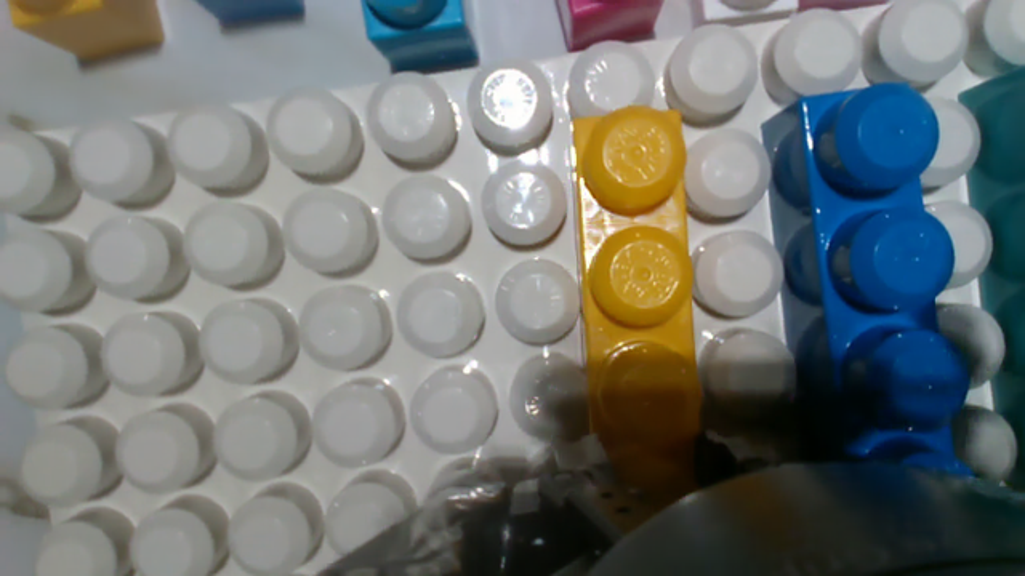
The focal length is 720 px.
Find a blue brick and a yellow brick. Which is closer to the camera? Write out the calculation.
Blue brick: at (422, 45), depth ≈ 23.9 cm
Yellow brick: at (628, 143), depth ≈ 17.8 cm
Comparison: 17.8 < 23.9
Closer: yellow brick
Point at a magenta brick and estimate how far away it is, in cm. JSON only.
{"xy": [596, 26], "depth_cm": 23.9}
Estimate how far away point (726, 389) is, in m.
0.224
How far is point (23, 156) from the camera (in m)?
0.228
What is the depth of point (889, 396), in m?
0.189
